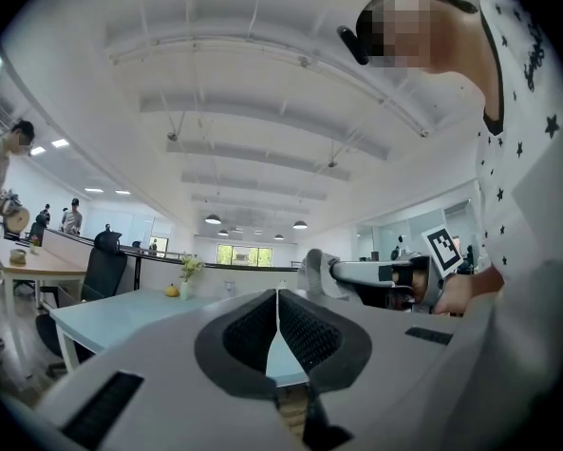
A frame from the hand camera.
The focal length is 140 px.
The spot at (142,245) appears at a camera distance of 3.82 meters.
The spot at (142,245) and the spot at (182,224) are 1.73 meters apart.
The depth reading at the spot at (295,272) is 1.19 meters.
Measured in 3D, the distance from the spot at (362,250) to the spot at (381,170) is 2.73 meters.
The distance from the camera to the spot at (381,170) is 3.44 meters.
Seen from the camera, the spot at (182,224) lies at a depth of 5.04 meters.
